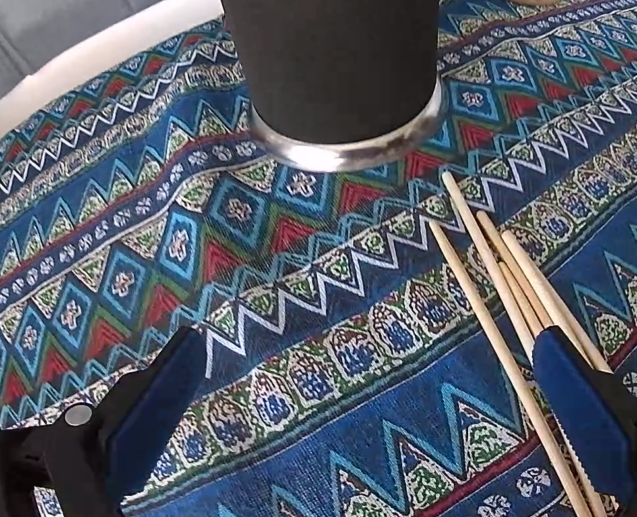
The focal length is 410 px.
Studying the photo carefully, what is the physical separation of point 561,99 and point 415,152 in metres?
0.106

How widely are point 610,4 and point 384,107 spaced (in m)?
0.306

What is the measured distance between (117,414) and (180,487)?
8.7 cm

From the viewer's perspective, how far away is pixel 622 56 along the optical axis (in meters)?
0.217

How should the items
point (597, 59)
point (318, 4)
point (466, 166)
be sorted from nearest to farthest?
point (318, 4)
point (466, 166)
point (597, 59)

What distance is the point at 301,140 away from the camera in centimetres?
20.0

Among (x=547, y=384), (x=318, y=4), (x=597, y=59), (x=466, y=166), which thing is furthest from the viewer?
(x=597, y=59)

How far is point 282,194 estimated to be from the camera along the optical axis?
0.200m

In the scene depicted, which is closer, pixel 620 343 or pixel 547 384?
pixel 547 384

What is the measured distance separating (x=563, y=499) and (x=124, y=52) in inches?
20.74

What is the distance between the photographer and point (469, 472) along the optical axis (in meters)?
0.124

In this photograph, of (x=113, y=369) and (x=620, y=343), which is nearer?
(x=620, y=343)

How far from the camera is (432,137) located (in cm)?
20.4

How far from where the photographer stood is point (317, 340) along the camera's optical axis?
16.0cm

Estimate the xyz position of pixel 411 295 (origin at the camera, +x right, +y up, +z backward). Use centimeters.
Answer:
(3.7, -1.5, -16.2)

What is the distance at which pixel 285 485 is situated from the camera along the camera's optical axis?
0.441 feet

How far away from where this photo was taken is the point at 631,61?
0.699 ft

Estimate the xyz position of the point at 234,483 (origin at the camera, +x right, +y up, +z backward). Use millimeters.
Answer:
(-34, -86, -137)

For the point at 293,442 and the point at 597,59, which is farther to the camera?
the point at 597,59

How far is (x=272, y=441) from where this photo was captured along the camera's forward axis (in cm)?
14.3

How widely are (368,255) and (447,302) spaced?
0.130ft

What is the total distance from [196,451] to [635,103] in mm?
312

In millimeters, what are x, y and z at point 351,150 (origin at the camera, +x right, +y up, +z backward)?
(16, 53, -196)
